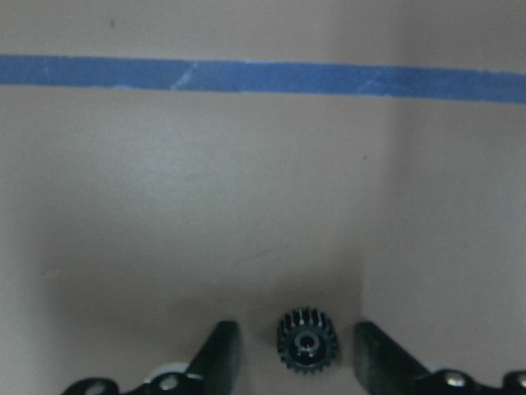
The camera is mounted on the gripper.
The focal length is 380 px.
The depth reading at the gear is 0.14m.
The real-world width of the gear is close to 0.02m.
